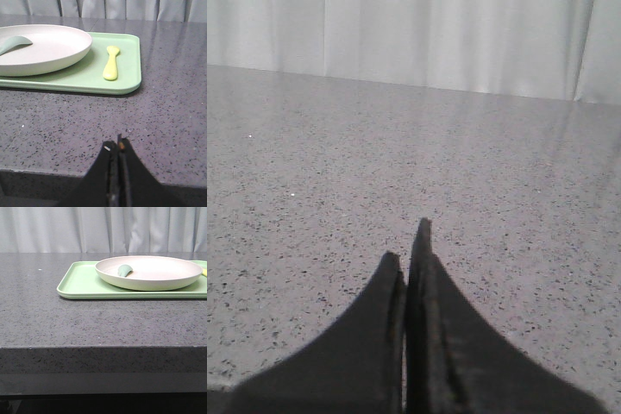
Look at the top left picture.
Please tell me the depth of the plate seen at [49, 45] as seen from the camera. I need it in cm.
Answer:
44.3 centimetres
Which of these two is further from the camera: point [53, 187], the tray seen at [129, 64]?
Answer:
The tray seen at [129, 64]
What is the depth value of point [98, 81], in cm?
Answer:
31.7 centimetres
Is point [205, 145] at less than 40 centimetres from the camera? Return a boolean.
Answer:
True
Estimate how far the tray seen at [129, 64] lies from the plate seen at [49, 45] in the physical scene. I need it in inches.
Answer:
7.1 inches
